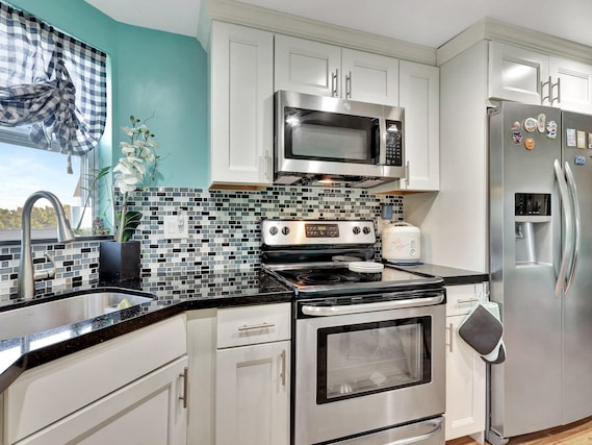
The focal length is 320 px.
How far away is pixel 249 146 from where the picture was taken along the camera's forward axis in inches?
65.1

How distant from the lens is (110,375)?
3.00ft

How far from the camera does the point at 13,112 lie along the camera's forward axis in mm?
1217

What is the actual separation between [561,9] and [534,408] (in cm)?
206

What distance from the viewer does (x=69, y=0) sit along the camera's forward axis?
4.82 ft

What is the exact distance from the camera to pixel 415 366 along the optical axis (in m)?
1.58

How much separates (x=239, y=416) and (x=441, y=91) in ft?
6.99

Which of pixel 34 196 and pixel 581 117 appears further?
pixel 581 117

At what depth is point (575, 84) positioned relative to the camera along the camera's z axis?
6.69 feet

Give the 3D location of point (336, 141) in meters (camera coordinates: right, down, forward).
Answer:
(0.22, -0.44, 1.73)

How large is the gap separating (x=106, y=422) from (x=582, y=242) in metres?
2.38

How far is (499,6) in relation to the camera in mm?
1668

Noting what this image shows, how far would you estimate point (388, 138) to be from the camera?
1.81 metres

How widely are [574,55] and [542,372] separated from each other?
188 cm

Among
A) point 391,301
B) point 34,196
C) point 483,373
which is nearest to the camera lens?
point 34,196

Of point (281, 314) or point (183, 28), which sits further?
point (183, 28)

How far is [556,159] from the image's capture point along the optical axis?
70.7 inches

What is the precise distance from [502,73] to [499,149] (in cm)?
46

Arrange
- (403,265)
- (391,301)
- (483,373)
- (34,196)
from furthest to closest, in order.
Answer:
(403,265) → (483,373) → (391,301) → (34,196)

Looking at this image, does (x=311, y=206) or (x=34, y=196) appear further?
(x=311, y=206)

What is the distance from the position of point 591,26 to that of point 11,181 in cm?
302

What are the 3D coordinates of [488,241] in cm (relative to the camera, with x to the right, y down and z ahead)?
(104, 10, 178)

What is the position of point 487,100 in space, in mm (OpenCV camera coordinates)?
(1049, -669, 1805)
